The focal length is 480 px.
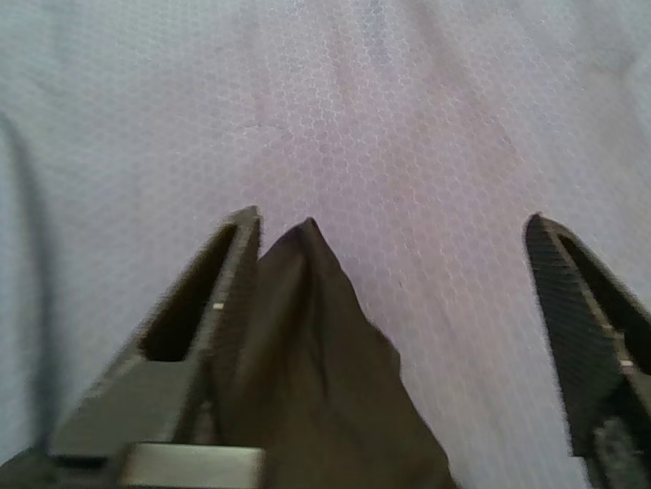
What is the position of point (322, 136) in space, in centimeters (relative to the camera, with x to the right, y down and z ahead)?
(-0.2, -6.1, 26.6)

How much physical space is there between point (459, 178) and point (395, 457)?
144mm

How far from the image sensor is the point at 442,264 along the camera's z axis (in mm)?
233

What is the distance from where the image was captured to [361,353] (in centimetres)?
21.1

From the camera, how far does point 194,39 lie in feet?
0.97

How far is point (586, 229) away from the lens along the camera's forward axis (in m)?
0.24

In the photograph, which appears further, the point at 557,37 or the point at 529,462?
the point at 557,37

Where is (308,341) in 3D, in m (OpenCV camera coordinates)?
(-0.008, 0.044, 0.217)

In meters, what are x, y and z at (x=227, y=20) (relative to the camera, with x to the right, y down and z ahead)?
(-0.061, -0.141, 0.301)

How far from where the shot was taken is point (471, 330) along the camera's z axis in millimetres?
218

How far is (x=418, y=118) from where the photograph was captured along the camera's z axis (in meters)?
0.27

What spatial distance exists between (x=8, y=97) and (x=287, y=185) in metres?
0.17

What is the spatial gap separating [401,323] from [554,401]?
0.245ft

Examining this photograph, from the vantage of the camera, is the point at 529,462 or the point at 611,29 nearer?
the point at 529,462

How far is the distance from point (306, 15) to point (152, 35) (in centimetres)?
9.6

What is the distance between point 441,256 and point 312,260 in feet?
0.21

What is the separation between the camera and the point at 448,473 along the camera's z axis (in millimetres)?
190

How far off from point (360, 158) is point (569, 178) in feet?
0.38

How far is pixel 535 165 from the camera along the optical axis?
0.837 ft

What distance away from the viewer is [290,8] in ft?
0.99
